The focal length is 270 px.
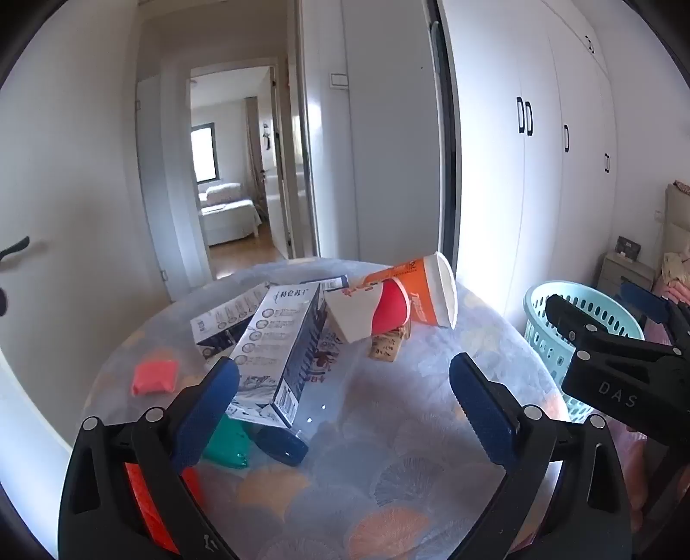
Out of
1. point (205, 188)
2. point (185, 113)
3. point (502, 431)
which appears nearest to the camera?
point (502, 431)

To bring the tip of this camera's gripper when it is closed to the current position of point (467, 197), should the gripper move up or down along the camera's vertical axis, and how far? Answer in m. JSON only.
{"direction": "up", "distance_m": 0.256}

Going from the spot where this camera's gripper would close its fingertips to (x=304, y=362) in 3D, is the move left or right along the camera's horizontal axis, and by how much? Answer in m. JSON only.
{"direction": "left", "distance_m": 0.033}

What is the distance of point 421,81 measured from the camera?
517 mm

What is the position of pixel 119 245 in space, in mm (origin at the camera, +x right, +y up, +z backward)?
(-811, 141, -689)

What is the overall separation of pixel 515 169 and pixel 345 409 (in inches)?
32.86

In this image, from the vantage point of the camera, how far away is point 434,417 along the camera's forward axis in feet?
0.672

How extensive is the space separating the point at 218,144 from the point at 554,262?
530.8 cm

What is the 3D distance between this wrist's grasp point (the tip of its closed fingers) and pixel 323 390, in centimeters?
9.0

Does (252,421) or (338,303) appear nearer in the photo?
(252,421)

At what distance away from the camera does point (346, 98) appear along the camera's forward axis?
0.920 metres

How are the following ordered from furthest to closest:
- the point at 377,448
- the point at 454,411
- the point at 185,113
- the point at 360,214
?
the point at 185,113 → the point at 360,214 → the point at 454,411 → the point at 377,448

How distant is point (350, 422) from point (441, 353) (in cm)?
13.3

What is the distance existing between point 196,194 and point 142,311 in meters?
1.545

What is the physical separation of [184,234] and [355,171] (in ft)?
5.577

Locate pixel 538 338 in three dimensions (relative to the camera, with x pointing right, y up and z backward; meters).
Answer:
(0.283, -0.080, -0.307)

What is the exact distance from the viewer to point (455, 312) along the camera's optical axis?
11.60 inches

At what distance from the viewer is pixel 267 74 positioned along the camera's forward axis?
74.95 inches

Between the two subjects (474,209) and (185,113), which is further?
(185,113)

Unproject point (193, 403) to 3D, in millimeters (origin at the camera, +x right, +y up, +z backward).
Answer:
(-51, -40, -72)

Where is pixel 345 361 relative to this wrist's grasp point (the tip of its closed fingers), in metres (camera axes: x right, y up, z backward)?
(0.001, -0.033, -0.095)

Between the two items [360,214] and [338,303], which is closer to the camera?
[338,303]

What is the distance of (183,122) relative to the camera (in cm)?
162.1

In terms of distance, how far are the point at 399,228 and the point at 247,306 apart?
645mm

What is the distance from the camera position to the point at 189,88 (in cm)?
150.6

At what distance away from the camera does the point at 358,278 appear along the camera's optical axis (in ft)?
1.490

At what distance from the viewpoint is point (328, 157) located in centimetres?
100.6
